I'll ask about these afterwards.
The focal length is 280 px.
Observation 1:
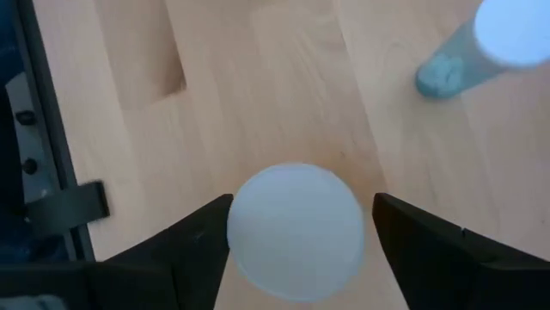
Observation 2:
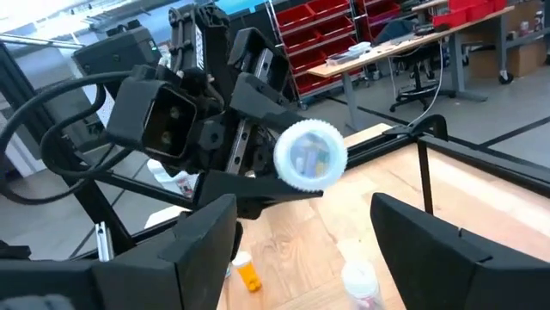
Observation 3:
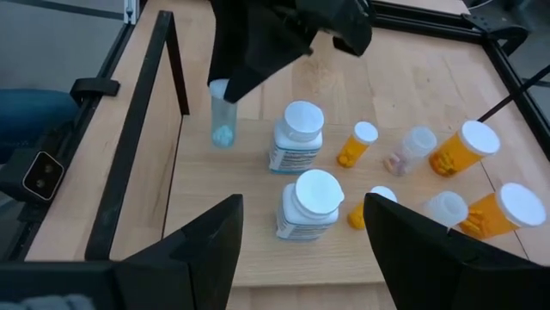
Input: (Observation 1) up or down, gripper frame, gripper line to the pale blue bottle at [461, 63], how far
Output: Target offset 52mm up.
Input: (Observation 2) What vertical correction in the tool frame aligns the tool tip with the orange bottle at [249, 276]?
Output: Should be 255mm down.
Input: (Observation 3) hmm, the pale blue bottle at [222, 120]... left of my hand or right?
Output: Should be left.
